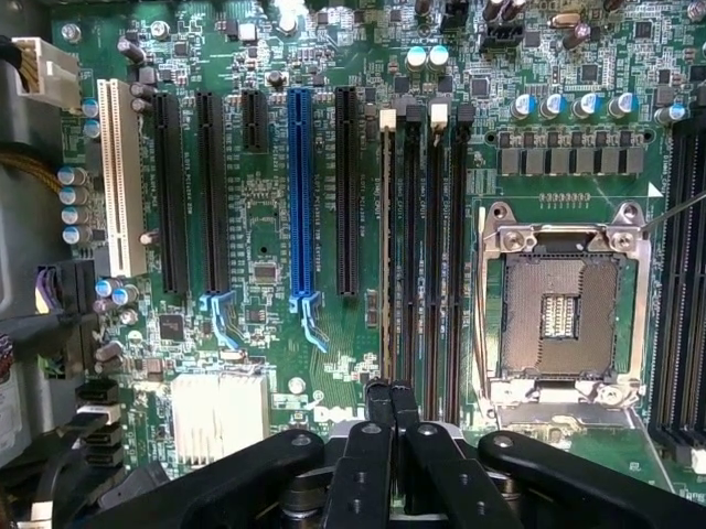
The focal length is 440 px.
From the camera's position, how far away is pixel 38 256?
0.643ft

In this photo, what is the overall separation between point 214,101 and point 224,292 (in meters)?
0.085

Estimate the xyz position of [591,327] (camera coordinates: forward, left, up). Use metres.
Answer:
(0.194, -0.108, -0.026)

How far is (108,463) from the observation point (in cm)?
21.4

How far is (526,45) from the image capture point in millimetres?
183

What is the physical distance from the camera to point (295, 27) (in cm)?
18.8

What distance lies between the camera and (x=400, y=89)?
0.189m

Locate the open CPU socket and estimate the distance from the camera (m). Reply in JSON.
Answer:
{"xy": [559, 313], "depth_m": 0.195}

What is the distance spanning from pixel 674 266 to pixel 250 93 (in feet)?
0.644

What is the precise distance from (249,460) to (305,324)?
9.9cm

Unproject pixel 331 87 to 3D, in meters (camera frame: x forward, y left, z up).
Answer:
(0.191, 0.009, 0.080)

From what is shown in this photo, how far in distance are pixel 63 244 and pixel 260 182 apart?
102 mm

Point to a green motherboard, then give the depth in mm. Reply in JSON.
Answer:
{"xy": [364, 343], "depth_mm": 204}

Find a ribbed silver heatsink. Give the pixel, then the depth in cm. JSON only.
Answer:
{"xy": [220, 414], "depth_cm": 20.3}

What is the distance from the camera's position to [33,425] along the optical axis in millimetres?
202

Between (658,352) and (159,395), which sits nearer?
(658,352)

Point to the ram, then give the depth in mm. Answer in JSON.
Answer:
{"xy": [387, 237], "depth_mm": 192}

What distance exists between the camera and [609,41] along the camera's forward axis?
0.180m

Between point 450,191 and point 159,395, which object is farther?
point 159,395

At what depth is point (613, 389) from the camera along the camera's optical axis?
0.193m
